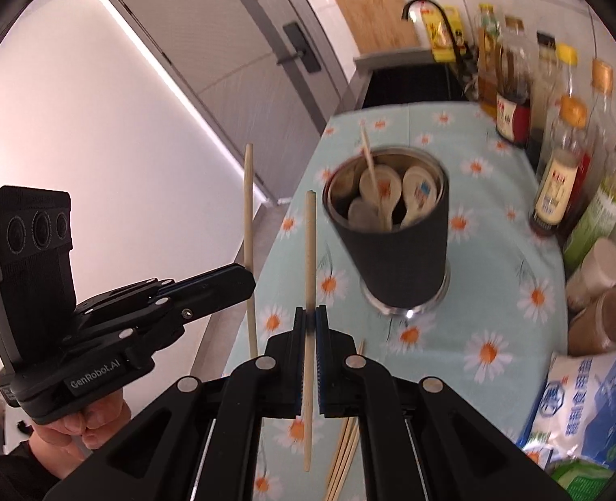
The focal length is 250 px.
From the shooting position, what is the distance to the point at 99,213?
922 millimetres

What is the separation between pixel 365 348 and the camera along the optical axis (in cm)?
27.8

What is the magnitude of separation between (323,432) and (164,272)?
1377 mm

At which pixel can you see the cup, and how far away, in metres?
(400, 260), 0.187 metres

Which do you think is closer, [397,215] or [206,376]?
[397,215]

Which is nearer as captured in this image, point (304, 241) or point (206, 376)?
point (304, 241)

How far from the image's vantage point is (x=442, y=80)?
692mm

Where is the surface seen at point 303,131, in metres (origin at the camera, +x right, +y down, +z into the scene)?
(-0.023, -0.668, 1.295)

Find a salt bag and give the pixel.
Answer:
[583,394]

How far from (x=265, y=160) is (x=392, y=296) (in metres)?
1.527

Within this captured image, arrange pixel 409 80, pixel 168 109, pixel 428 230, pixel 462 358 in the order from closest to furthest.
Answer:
pixel 428 230 < pixel 462 358 < pixel 409 80 < pixel 168 109

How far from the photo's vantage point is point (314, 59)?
0.876 metres

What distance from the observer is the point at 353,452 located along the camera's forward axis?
0.207m

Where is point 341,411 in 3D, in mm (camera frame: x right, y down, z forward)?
(11, 50, 66)

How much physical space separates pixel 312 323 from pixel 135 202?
4.570 feet

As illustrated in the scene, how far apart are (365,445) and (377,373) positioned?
0.026 m

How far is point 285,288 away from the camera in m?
0.378

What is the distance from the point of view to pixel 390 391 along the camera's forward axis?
62 millimetres

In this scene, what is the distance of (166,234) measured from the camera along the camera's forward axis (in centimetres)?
129.5

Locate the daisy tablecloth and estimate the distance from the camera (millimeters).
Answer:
(486, 309), 234 millimeters
